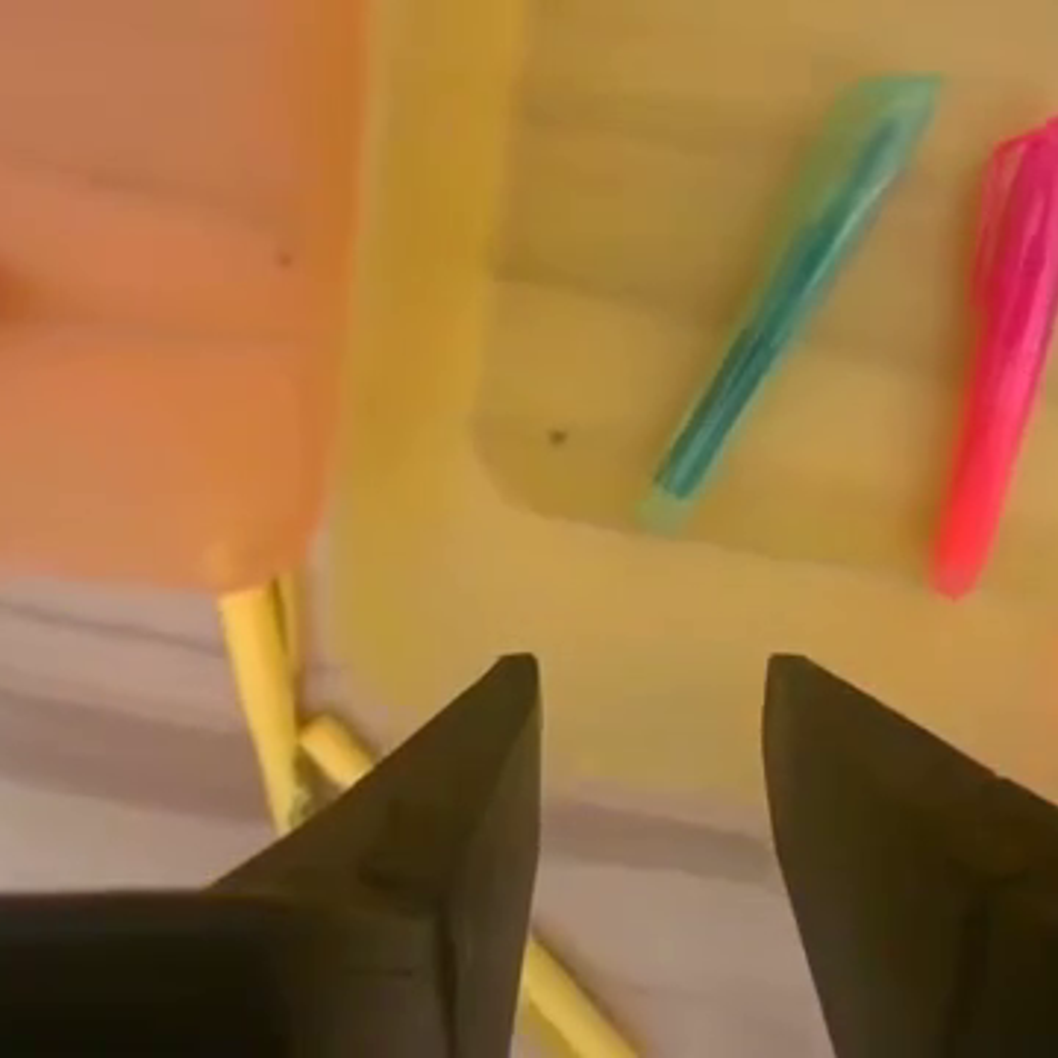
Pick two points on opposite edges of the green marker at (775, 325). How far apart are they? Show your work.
True size ≈ 8.9 cm
Endpoints: (678, 521), (901, 74)
Size in the image = sqrt((901 - 678)^2 + (521 - 74)^2) = 500 px
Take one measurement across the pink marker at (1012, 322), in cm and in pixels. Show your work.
True size ≈ 8.6 cm
Endpoints: (968, 592), (1046, 122)
Size in the image = sqrt((1046 - 968)^2 + (592 - 122)^2) = 476 px
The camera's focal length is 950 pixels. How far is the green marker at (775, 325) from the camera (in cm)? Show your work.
Distance from the camera = focal length * true size / size in the image = 950 * 8.9 / 500 = 16.9 cm
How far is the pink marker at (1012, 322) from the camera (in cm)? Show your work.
Distance from the camera = focal length * true size / size in the image = 950 * 8.6 / 476 = 17.2 cm
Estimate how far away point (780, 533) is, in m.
0.194
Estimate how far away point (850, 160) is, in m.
0.163
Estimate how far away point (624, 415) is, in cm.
18.5
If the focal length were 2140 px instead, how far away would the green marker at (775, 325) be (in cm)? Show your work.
Distance from the camera = focal length * true size / size in the image = 2140 * 8.9 / 500 = 38.1 cm
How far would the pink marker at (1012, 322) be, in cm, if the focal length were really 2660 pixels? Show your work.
Distance from the camera = focal length * true size / size in the image = 2660 * 8.6 / 476 = 48.1 cm
